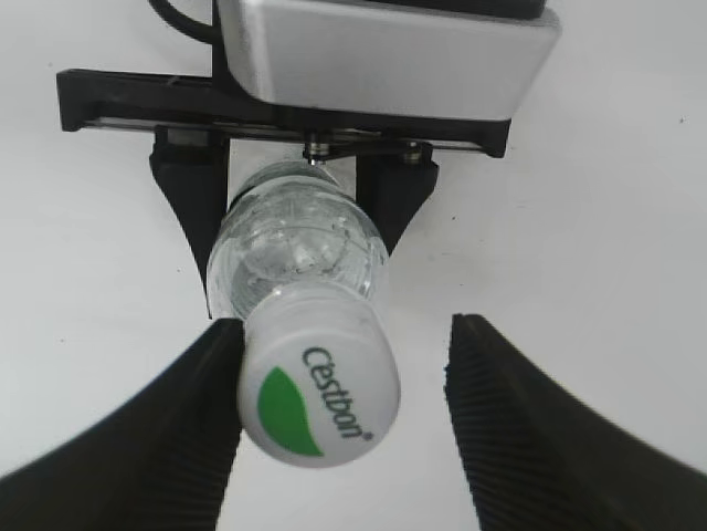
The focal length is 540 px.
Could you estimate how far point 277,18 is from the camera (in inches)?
4.30

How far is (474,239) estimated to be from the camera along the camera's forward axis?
0.945ft

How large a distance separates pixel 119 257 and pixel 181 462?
0.674 ft

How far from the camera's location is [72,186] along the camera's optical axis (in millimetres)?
254

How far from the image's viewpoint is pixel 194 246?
0.656ft

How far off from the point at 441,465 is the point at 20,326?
232mm

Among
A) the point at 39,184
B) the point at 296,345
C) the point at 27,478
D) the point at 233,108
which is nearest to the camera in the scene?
the point at 27,478

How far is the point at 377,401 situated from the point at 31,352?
22.8 centimetres

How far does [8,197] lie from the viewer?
0.822 feet

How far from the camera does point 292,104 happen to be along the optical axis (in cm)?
12.3

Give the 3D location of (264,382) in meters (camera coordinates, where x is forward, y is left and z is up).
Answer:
(0.103, 0.017, -0.026)

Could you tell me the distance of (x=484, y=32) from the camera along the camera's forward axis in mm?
114

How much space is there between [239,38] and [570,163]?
0.22m

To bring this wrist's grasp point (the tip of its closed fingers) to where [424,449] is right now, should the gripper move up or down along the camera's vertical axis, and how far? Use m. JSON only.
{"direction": "down", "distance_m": 0.090}

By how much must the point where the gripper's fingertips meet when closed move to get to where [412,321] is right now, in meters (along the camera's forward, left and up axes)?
(0.171, -0.032, -0.016)

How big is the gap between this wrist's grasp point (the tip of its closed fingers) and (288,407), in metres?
0.02

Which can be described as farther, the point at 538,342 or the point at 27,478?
the point at 538,342

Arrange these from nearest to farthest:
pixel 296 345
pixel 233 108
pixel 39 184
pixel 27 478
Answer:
1. pixel 27 478
2. pixel 296 345
3. pixel 233 108
4. pixel 39 184

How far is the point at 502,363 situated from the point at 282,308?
0.04 meters

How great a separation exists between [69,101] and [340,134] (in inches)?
3.61

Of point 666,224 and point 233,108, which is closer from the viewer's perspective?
point 233,108

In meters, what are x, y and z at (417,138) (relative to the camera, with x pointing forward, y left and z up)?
(0.205, -0.023, 0.040)

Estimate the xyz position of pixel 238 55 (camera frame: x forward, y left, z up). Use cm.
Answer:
(12.2, 2.6, 4.2)

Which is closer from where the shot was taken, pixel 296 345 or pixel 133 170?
pixel 296 345

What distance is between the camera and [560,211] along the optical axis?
0.957 ft

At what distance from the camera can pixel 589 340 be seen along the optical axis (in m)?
0.31

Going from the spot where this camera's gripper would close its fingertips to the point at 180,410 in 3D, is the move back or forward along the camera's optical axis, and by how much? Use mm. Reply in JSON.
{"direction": "back", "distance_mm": 39}
